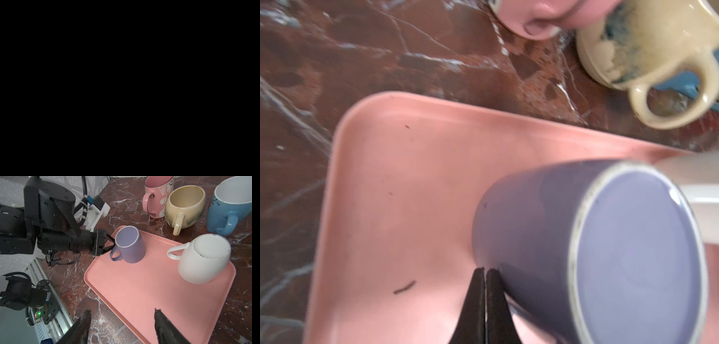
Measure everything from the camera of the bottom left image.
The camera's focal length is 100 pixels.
Input: For alignment with the white mug seen at (202, 262), how should the TCP move across and up or down in its own frame, in inches?
Output: Right 5.9 inches; up 0.2 inches.
Input: Does the hand's line of travel pass the purple mug seen at (129, 244) at a distance of 2 inches or less? (yes/no)
Output: Yes.
Input: Must the end effector translate rightward to align with the pink tray seen at (136, 294)? (yes/no)
Output: Yes.
Input: Along the approach vector, what's the offset from the TCP to the pink tray seen at (136, 294), in inches?
Output: 5.8 inches.
Input: How much more must the gripper move forward for its fingers to be level with the purple mug seen at (129, 244), in inches?
Output: 7.5 inches.
Input: Would moving the gripper 2 inches in its pointing direction leave it still before the white mug seen at (202, 262)? (yes/no)
Output: Yes.
